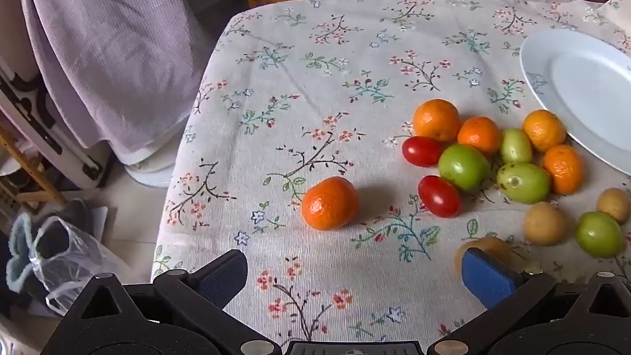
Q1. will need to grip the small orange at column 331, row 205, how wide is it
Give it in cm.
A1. 3.4cm

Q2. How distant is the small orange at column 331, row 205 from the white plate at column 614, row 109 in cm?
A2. 28.0cm

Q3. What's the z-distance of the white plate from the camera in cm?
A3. 24.2cm

